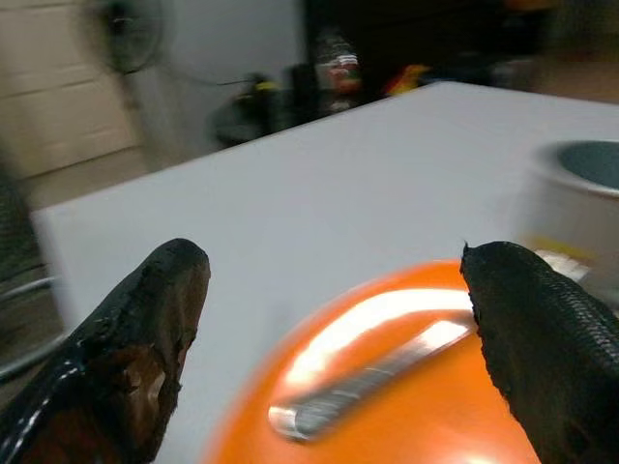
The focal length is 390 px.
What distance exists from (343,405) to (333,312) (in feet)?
0.20

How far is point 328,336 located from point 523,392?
0.15 meters

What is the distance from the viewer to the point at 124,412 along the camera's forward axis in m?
0.06

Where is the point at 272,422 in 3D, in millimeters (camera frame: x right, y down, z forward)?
(-17, 91, 185)

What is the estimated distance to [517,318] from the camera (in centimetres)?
7.5

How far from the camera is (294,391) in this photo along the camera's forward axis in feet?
0.65

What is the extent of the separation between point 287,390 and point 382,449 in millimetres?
54

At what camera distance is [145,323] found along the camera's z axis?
6.7 centimetres

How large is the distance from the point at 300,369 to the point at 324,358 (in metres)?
0.01

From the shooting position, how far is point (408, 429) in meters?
0.17

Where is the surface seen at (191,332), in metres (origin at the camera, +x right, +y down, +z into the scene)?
(-0.026, 0.023, 0.088)

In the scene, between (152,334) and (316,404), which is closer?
(152,334)

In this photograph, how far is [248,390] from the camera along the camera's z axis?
203 mm

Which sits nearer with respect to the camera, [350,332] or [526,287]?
[526,287]

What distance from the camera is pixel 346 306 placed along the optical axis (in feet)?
0.79

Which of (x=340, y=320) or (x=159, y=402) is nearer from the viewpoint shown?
(x=159, y=402)

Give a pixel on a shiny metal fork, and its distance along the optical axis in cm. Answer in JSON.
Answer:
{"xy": [372, 374], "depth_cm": 19.3}

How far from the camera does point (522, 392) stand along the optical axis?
0.07m
